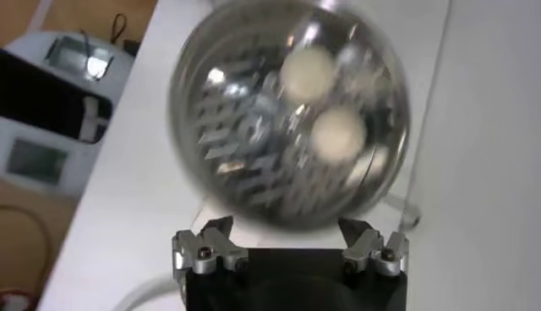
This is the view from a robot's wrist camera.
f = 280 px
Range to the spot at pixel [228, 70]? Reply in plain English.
The spot at pixel [228, 70] appears at a camera distance of 15.3 inches.
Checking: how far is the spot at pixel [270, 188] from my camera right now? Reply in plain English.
Along the camera's viewing axis, the spot at pixel [270, 188] is 15.5 inches out.
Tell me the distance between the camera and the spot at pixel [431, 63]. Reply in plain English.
The spot at pixel [431, 63] sits 24.8 inches from the camera.
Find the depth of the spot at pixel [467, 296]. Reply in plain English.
From the viewpoint of this photo, the spot at pixel [467, 296] is 21.6 inches away.
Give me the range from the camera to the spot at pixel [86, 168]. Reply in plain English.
Measured from the camera, the spot at pixel [86, 168] is 36.1 inches away.
